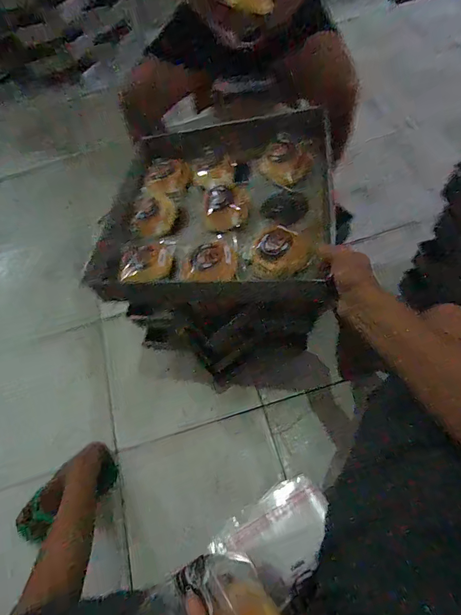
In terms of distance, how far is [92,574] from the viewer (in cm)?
80.9

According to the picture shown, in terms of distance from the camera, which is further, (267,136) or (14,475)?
(14,475)

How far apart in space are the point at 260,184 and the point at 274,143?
0.092 m

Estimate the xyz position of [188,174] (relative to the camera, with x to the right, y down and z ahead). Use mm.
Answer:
(-90, -288, 763)

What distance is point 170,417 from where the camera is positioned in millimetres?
968

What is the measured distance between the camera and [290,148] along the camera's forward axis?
27.46 inches

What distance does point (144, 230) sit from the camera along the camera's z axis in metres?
0.685

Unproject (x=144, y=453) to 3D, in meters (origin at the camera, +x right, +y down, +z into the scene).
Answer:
(-0.229, 0.388, 0.934)

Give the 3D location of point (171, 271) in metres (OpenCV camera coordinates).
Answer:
(-0.108, -0.067, 0.646)

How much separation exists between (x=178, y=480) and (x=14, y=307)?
87.7 cm

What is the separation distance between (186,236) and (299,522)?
1.647 ft

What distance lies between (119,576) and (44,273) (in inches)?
40.83

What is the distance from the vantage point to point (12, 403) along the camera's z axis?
1.153 meters

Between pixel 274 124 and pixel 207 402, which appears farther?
pixel 207 402

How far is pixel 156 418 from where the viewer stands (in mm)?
962

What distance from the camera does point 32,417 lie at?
1166mm

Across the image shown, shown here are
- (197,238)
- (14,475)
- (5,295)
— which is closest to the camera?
(197,238)

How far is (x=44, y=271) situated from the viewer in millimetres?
1358

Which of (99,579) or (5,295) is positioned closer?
(99,579)

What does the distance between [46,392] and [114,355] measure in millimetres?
491

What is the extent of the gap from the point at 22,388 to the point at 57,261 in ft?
1.629

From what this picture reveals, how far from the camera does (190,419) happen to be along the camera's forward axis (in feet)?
3.177

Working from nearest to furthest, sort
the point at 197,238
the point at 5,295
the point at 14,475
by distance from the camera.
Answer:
the point at 197,238
the point at 14,475
the point at 5,295
